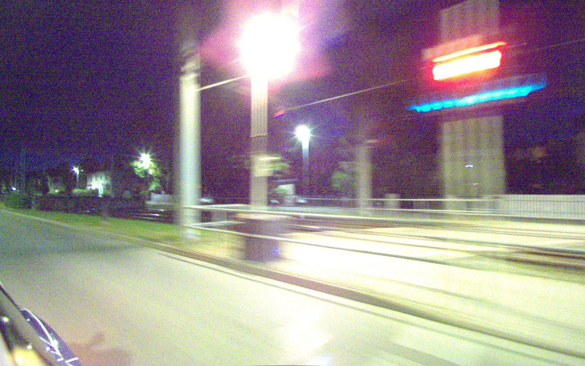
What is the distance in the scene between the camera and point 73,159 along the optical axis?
32839mm

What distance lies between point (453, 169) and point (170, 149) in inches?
1330

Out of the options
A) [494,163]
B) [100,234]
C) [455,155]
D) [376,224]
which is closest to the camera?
[100,234]

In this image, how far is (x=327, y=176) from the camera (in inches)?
1372

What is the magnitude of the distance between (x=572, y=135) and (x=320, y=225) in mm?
28319

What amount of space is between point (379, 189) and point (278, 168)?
10058mm

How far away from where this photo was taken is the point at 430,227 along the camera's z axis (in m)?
10.1

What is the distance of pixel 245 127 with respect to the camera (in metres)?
31.8

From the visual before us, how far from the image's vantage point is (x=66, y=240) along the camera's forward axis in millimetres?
9169

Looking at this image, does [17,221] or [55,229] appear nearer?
[55,229]

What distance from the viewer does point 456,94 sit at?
12.0 feet

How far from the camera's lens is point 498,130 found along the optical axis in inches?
1306

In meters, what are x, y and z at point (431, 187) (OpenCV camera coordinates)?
(9.48, 0.33, 20.02)

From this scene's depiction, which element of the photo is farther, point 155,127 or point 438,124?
point 155,127

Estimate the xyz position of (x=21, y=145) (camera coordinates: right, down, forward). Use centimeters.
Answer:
(-2595, -342, 2957)

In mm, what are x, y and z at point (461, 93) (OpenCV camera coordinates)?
(2139, -1057, 3747)

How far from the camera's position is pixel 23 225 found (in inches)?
540

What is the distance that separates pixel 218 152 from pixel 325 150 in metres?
16.6

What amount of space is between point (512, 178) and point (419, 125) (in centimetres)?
3225

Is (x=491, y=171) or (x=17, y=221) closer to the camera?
(x=17, y=221)

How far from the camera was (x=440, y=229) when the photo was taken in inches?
385

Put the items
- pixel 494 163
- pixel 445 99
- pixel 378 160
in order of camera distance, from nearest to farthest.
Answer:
pixel 445 99 < pixel 378 160 < pixel 494 163

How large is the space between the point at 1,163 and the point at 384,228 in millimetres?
53326
